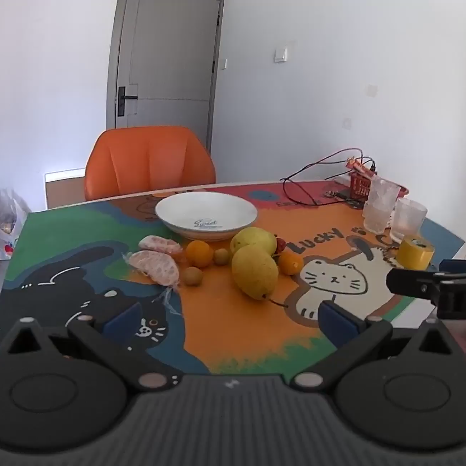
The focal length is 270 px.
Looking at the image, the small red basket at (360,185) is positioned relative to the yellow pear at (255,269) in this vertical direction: up.
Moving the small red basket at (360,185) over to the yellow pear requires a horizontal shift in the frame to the left.
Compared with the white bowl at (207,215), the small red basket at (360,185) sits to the right in the photo.
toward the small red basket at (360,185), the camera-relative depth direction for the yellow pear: farther
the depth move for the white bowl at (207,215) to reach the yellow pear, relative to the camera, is closer
